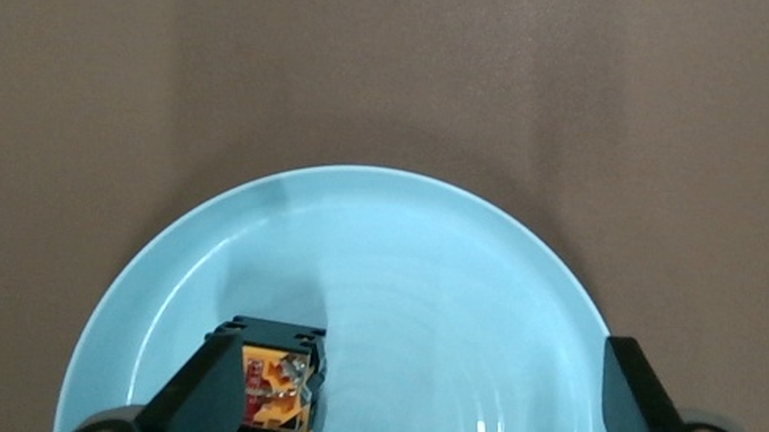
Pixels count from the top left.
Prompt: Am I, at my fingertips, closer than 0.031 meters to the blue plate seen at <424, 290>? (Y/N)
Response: N

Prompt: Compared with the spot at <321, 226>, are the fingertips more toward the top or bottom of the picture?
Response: bottom

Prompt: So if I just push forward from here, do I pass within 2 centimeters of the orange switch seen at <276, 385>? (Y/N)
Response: N

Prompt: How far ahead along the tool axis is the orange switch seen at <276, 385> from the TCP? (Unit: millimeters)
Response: 20 millimeters

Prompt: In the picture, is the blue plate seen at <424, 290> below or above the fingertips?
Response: above

